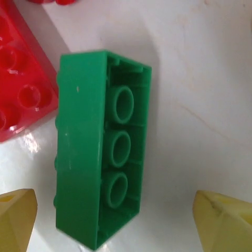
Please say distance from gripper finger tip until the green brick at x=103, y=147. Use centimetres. 3.6 centimetres
